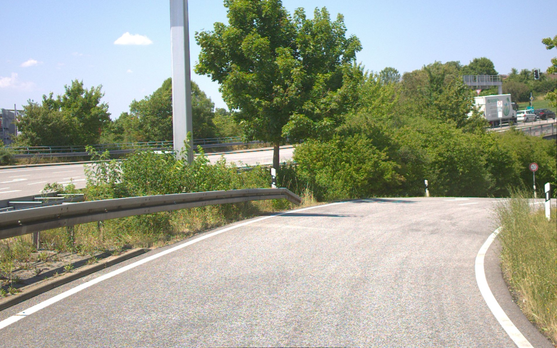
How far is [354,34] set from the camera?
44.4 metres

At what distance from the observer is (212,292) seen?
436 inches

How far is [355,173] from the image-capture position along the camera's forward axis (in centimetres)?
4203

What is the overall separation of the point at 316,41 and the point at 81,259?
21814mm

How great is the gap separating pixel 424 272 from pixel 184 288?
3811 mm

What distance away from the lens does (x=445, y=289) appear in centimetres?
1182

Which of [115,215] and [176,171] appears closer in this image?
[115,215]

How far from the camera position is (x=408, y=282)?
12.4m

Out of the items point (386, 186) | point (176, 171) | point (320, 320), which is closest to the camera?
point (320, 320)

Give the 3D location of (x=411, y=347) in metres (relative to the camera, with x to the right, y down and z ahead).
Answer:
(1.10, 1.43, 8.07)

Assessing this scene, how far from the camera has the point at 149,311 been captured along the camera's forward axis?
9.65 metres

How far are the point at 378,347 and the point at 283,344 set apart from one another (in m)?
0.77

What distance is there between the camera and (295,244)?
56.7 feet

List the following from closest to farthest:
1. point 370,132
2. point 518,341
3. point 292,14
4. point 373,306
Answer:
point 518,341 → point 373,306 → point 292,14 → point 370,132

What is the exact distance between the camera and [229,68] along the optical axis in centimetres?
3547

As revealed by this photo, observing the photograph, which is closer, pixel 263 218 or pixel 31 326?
pixel 31 326

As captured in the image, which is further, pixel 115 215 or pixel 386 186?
pixel 386 186

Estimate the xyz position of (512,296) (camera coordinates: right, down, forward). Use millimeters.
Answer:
(2707, 1433, 11401)

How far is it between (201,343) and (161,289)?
10.2 feet

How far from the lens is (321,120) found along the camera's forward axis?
1289 inches

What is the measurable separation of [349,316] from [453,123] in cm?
4549

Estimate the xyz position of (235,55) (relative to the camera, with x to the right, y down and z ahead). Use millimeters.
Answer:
(-1447, -4014, 34878)

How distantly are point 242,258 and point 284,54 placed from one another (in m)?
20.2
